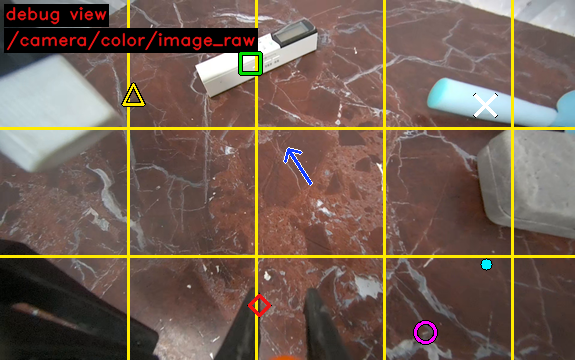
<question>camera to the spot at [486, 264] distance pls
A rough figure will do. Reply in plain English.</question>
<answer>Approximately 15 centimeters.</answer>
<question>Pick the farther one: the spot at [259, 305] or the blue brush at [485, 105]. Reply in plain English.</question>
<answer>I'd go with the blue brush at [485, 105].</answer>
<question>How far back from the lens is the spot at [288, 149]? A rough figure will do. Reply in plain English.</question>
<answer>Looks like 21 centimeters.</answer>
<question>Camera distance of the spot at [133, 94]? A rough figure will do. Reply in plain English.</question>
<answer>Its depth is about 27 centimeters.</answer>
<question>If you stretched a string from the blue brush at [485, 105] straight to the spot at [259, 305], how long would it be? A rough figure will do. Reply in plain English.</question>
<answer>It's about 25 centimeters.</answer>
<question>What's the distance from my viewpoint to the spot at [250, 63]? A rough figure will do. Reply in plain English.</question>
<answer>That's 24 centimeters.</answer>
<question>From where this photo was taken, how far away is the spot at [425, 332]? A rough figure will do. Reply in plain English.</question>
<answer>I'd say 14 centimeters.</answer>
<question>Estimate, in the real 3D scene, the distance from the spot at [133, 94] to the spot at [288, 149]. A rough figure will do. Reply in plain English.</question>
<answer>They're about 22 centimeters apart.</answer>
